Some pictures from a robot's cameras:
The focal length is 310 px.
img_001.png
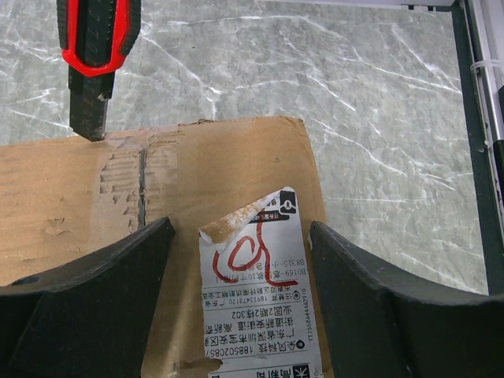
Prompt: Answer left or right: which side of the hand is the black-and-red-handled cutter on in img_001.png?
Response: left

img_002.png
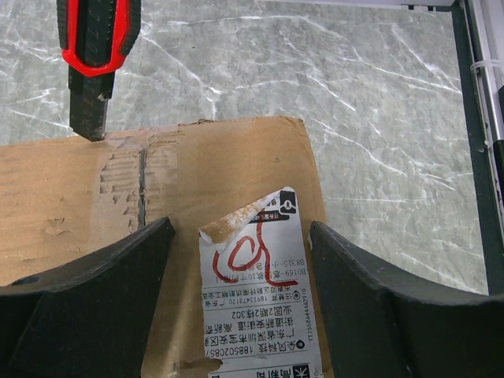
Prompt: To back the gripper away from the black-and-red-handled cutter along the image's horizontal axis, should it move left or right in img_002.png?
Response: right

